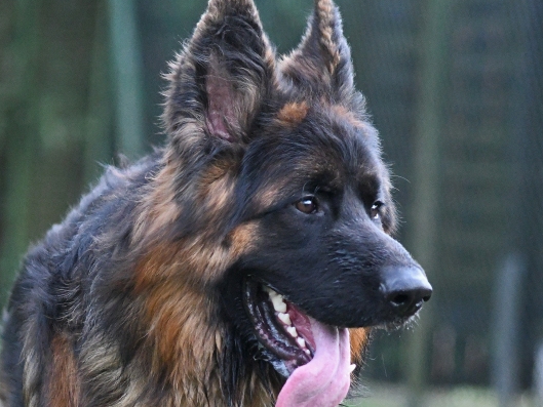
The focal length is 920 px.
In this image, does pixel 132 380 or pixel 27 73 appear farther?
pixel 27 73

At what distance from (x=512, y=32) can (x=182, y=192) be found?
5851 mm

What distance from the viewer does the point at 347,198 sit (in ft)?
11.8

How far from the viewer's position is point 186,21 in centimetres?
912

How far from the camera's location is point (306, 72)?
401cm

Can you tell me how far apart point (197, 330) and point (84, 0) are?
7221mm

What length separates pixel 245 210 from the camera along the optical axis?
352 centimetres

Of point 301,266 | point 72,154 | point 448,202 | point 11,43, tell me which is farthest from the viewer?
point 11,43

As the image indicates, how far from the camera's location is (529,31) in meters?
8.52

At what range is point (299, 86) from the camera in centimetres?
390

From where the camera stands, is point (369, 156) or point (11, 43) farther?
point (11, 43)

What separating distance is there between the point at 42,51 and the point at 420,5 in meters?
4.30

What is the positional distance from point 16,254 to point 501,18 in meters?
5.89

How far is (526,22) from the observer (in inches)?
336

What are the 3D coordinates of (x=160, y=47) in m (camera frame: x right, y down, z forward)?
(-1.11, -1.56, 9.27)

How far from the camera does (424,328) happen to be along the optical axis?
332 inches

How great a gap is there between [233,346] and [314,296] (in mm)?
401

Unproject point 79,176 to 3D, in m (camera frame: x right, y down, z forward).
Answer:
(-2.20, -0.31, 10.55)

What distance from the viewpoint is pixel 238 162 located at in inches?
142

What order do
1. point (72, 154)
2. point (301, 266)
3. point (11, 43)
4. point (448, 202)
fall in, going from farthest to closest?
point (11, 43) > point (72, 154) > point (448, 202) > point (301, 266)

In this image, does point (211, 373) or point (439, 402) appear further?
point (439, 402)

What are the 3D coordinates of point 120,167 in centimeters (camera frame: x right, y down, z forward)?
(-76, -18, 464)

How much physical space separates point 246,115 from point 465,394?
6206mm
